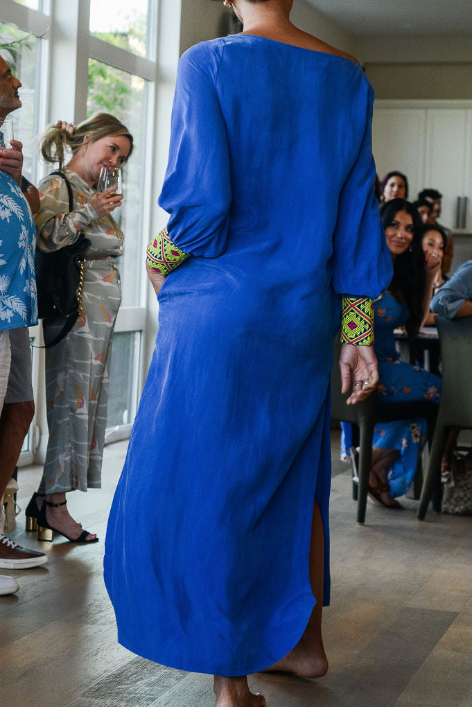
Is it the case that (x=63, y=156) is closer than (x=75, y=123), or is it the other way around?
(x=63, y=156)

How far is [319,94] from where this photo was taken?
89.9 inches

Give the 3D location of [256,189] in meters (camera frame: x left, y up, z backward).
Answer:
(-0.04, 0.33, -2.27)

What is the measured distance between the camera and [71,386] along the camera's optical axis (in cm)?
396

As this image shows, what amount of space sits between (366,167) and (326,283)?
0.85 ft

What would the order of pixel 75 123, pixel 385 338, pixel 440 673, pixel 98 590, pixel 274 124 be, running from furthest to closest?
pixel 75 123
pixel 385 338
pixel 98 590
pixel 440 673
pixel 274 124

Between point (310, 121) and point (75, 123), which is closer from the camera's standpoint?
point (310, 121)

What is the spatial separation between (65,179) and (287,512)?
6.15 ft

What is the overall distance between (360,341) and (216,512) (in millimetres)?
482

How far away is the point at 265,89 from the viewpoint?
88.4 inches

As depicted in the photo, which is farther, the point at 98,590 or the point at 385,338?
the point at 385,338

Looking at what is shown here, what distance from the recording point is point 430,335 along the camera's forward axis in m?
5.40

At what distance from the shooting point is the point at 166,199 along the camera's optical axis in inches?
89.3

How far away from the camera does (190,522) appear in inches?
90.4

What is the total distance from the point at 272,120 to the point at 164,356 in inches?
20.9

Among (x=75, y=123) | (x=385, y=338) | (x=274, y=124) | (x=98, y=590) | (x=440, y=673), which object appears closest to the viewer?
(x=274, y=124)

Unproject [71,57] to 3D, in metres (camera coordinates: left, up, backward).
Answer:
(0.87, 1.57, -5.89)

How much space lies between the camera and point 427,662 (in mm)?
2833

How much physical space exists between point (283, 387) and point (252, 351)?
107 millimetres

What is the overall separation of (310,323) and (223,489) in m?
0.38

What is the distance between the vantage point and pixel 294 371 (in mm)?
2338

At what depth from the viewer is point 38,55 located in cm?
585

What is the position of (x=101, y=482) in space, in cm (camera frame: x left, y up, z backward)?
(56, -53, -468)
